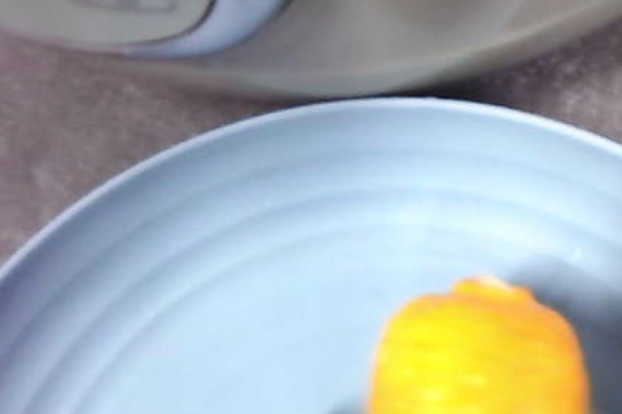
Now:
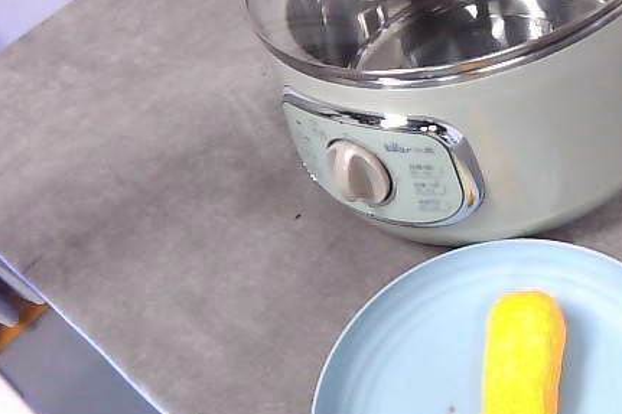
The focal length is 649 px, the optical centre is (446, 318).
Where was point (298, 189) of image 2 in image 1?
out of view
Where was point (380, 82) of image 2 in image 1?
out of view
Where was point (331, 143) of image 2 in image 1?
out of view
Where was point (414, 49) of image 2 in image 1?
out of view
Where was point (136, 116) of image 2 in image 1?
out of view
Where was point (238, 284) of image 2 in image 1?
out of view
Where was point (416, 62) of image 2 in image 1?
out of view
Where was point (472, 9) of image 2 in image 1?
out of view
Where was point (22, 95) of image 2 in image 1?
out of view
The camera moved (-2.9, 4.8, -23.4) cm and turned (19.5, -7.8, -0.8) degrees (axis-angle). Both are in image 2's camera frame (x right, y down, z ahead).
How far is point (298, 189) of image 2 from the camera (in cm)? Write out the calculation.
In image 1: out of view, so can't triangulate
Depth by eye: about 47.5 cm
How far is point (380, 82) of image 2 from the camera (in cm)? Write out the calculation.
In image 1: out of view, so can't triangulate
Depth by eye: about 30.9 cm
